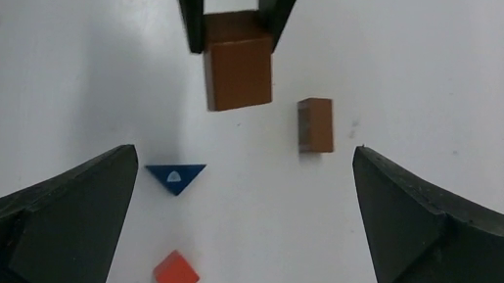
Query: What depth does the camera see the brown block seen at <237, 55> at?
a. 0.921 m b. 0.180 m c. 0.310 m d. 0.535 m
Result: b
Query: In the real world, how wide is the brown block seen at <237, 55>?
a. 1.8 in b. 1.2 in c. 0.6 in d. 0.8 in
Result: b
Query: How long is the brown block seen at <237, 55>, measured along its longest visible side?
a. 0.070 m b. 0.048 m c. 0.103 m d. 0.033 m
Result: b
